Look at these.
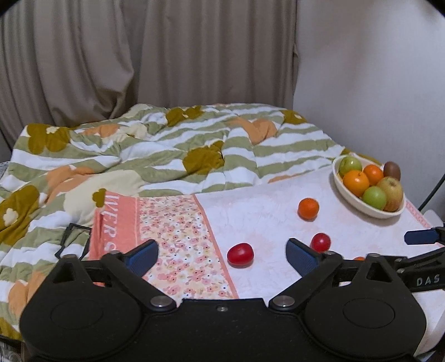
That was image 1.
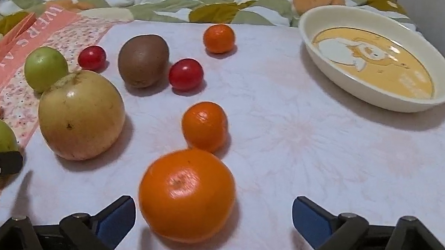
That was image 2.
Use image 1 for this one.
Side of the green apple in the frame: right.
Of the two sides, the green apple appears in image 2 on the left.
